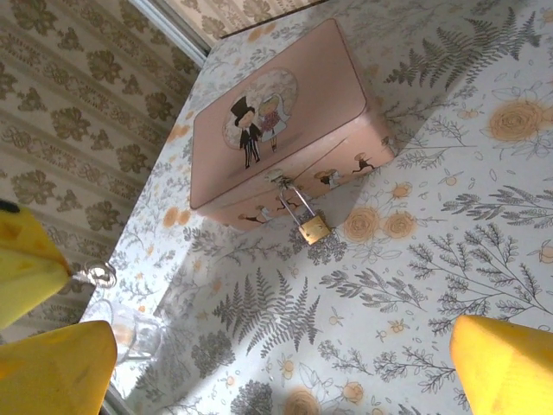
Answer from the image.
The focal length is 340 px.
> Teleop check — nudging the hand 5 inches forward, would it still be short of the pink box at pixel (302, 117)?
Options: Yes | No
Yes
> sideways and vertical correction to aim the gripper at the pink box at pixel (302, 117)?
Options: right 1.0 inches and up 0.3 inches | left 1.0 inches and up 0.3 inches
right 1.0 inches and up 0.3 inches
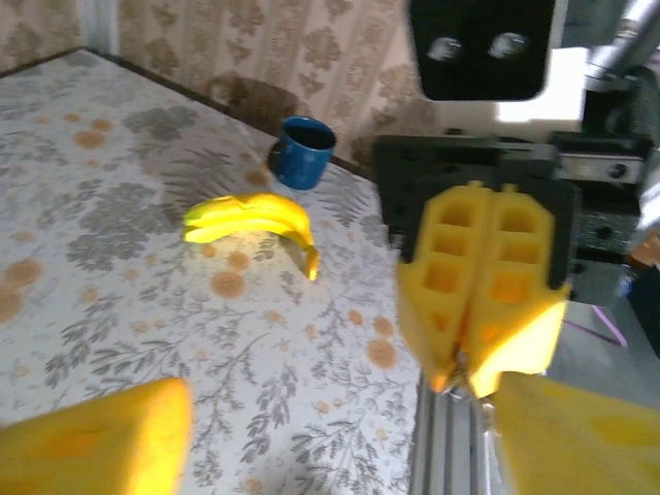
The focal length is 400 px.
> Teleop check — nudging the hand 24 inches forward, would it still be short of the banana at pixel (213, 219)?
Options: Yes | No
No
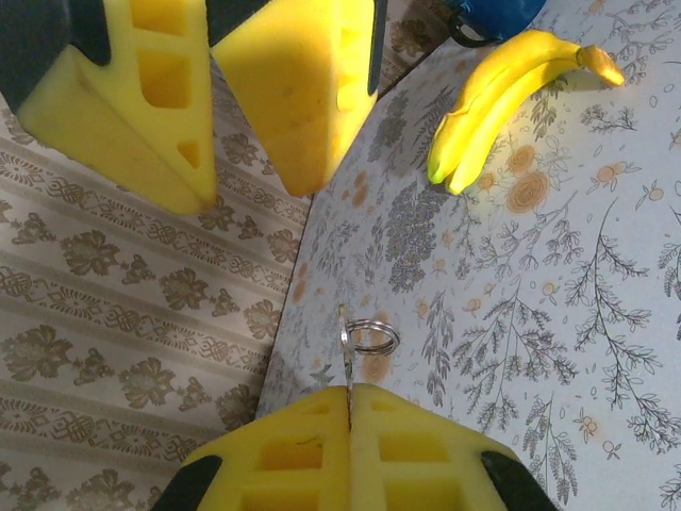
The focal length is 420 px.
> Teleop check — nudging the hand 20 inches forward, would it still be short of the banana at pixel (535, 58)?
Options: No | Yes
No
